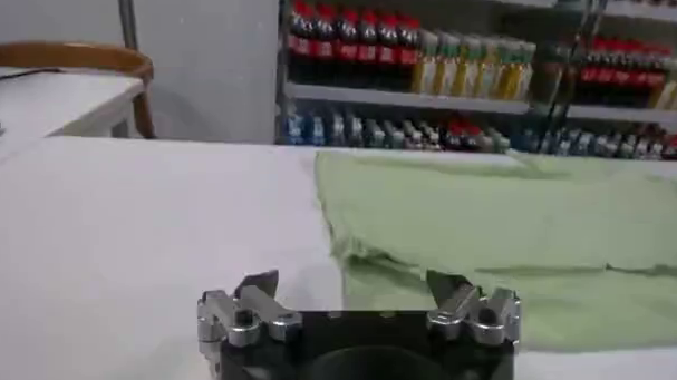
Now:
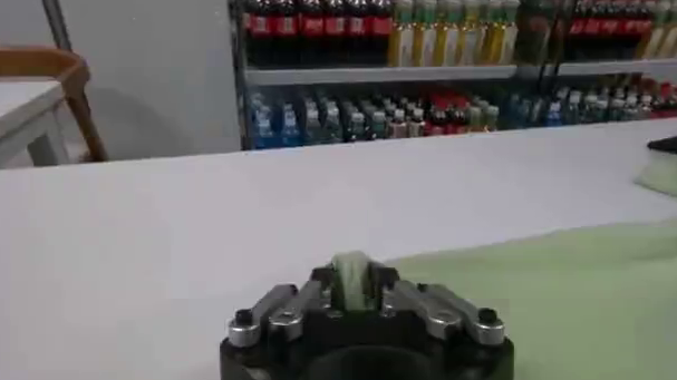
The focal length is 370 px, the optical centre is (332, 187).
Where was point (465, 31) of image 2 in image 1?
[484, 69]
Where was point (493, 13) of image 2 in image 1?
[511, 55]
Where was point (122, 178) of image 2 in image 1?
[198, 154]
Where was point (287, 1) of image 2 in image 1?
[327, 28]
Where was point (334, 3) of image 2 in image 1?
[368, 33]
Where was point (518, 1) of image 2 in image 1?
[534, 46]
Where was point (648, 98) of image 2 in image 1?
[659, 147]
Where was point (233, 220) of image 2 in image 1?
[274, 188]
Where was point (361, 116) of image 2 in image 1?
[382, 134]
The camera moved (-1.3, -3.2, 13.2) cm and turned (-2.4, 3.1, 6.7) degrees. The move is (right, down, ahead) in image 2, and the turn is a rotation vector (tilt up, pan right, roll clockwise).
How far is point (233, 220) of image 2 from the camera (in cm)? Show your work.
In image 1: (274, 188)
Lens distortion: small
With the camera's turn undone = (274, 188) rotated by (2.4, -3.1, -6.7) degrees = (253, 180)
Shift in y = 180 - 220 = -40 px
Pixels from centre = 180 - 187 = -7 px
Depth = (focal length * move down - pixels from centre * move ahead) / shift = (370 * (-3.2) - (-7) * 13.2) / (-40) = (-1184 - (-92.4)) / (-40) = -1091.6 / (-40) = 27.3 cm
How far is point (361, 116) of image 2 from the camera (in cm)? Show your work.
In image 1: (382, 134)
Lens distortion: small
With the camera's turn undone = (382, 134) rotated by (2.4, -3.1, -6.7) degrees = (355, 114)
Shift in x = 355 - 361 = -6 px, too small to triangulate
Depth: about 119.7 cm
